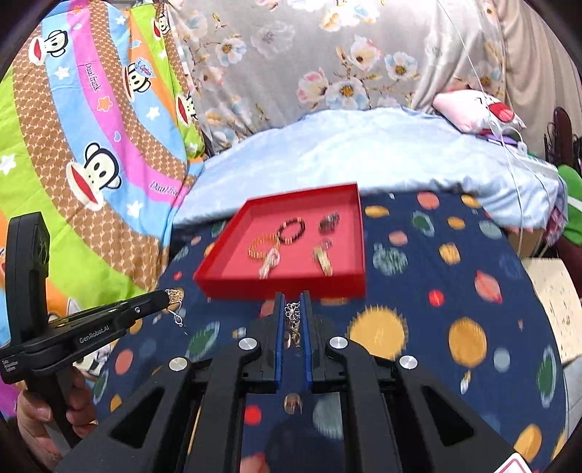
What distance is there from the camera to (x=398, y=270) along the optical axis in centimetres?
28.4

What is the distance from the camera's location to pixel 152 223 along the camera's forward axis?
542mm

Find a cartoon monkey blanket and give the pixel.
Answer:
[91, 127]

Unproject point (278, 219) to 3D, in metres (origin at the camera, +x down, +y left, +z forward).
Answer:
(-0.054, 0.029, 0.475)

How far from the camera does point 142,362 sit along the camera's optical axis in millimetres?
257

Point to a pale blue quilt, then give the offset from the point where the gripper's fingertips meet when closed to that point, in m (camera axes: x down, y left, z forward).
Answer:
[346,156], offset (-0.286, -0.152, 0.467)

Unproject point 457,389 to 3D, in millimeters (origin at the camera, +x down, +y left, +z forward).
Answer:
(140, -161, 140)

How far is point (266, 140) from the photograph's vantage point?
1.017 meters

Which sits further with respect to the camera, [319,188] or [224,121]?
[224,121]

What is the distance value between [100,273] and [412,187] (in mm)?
716

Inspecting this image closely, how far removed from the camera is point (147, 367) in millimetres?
250

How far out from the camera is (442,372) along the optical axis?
0.531ft

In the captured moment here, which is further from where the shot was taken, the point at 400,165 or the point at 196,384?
the point at 400,165

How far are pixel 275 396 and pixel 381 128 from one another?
971 millimetres

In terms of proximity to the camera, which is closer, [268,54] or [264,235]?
[264,235]

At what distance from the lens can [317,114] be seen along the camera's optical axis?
1039 mm

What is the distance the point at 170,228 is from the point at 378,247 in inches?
20.38

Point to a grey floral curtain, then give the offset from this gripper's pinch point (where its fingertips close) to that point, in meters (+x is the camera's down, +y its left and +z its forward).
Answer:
(327,55), offset (-0.945, -0.169, 0.656)

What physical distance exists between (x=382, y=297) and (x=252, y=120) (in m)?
1.192

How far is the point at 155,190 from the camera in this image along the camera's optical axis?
63.2 cm
